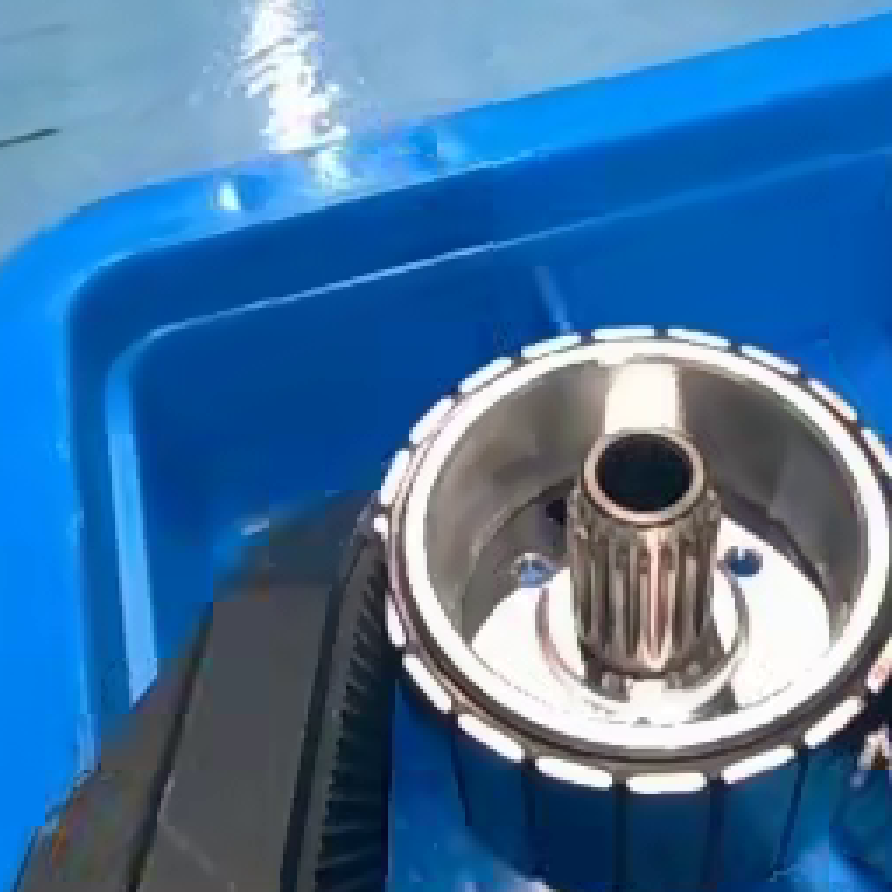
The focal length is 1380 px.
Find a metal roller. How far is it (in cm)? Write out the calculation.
Position in the image: (648, 603)
Edge pixels: (542, 343), (786, 858)
Size in the image = sqrt((786 - 542)**2 + (858 - 343)**2) = 570 px
Actual size ~ 3.8 cm
Depth = focal length * actual size / size in the image = 1380 * 3.8 / 570 = 9.2 cm
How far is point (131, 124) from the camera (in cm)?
26.6
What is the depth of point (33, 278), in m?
0.152
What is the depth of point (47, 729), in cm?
11.8
